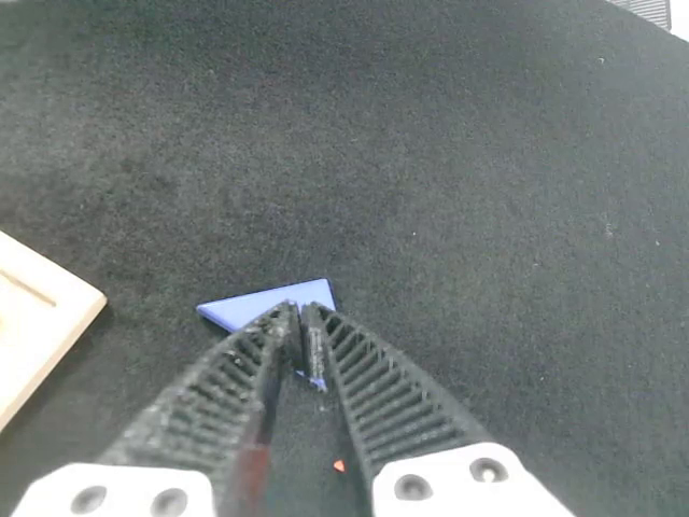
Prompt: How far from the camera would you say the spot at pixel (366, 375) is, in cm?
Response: Around 10.4cm

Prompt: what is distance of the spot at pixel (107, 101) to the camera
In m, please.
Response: Around 0.202m

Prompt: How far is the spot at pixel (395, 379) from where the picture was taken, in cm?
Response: Around 10.3cm

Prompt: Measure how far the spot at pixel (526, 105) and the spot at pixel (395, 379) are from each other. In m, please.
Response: Around 0.201m

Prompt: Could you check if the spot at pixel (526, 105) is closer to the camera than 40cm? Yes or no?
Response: Yes

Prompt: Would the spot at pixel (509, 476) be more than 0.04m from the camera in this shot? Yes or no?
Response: Yes

